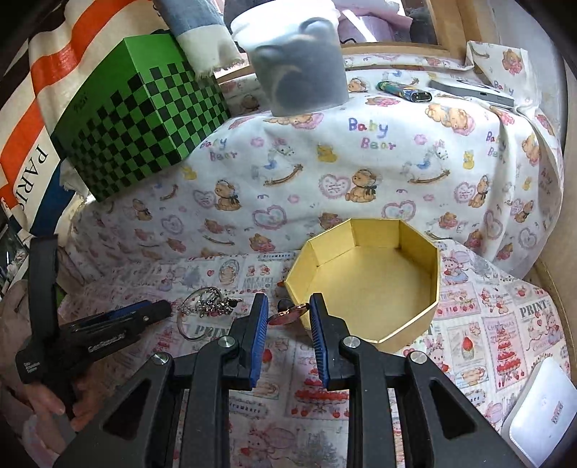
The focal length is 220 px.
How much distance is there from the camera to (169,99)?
0.141 m

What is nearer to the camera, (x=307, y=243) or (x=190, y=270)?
(x=307, y=243)

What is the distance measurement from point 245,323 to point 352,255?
0.519 feet

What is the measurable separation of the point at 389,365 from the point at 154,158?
0.731 feet

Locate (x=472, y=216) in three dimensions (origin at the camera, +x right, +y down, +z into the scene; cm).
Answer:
(19.8, -2.8, 17.7)

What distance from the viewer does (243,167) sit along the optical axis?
18.9cm

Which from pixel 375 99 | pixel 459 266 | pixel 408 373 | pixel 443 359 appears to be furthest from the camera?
pixel 459 266

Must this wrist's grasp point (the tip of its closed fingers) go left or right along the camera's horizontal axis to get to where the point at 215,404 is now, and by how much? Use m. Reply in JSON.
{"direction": "left", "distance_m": 0.022}

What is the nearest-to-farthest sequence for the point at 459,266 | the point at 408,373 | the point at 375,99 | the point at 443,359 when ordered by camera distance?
the point at 408,373 < the point at 443,359 < the point at 375,99 < the point at 459,266

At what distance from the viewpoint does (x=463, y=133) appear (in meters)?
0.122

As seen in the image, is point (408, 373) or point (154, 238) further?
point (154, 238)

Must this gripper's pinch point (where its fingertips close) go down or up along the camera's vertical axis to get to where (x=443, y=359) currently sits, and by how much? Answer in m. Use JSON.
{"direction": "down", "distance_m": 0.054}

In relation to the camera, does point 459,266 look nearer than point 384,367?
No

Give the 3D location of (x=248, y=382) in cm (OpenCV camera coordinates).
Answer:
(-1.4, 4.8, 6.5)

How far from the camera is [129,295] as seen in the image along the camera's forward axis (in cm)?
27.1

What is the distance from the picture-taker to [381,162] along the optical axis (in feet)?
0.528

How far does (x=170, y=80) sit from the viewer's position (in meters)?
0.136

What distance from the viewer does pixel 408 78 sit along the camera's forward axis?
0.577 ft

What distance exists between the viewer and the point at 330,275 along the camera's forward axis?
214mm

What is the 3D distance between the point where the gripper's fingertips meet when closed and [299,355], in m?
0.067

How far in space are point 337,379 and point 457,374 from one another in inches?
5.26

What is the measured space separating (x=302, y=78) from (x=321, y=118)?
0.128ft

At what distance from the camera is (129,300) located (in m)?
0.261

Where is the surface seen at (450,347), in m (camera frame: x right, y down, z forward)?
(0.130, 0.084, 0.128)

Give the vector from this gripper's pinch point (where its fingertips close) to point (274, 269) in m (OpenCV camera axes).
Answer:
(-0.016, -0.007, 0.112)

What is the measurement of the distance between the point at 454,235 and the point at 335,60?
21.7cm

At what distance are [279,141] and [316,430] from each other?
22.4cm
